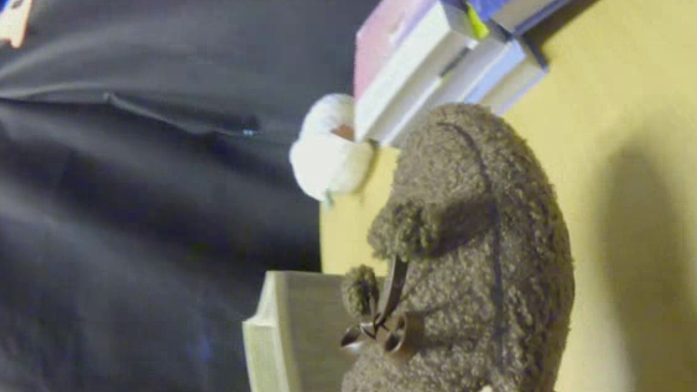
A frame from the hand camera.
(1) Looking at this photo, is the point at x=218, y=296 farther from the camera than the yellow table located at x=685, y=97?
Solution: yes
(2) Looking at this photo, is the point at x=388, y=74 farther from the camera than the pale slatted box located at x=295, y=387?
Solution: yes
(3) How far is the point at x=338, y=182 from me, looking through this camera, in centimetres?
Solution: about 60.9 centimetres
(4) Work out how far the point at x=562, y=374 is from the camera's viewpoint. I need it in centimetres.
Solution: about 23.6 centimetres
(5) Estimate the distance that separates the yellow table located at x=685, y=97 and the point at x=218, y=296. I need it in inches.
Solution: about 32.8 inches
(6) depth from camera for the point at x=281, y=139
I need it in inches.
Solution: about 40.1 inches
